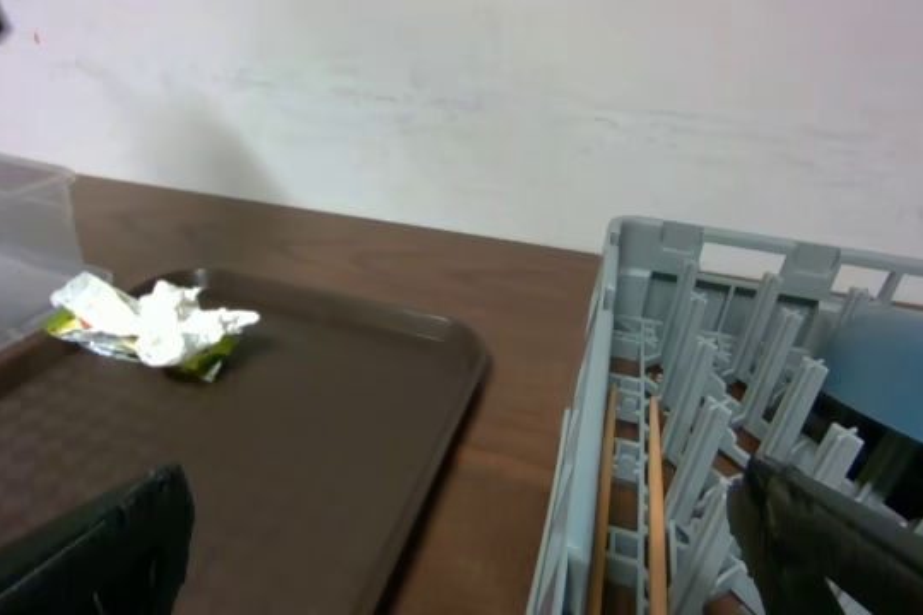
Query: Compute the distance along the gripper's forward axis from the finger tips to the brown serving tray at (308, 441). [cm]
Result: 19.9 centimeters
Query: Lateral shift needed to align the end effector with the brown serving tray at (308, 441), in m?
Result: left by 0.089 meters
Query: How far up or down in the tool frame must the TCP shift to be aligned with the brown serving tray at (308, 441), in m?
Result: down by 0.144 meters
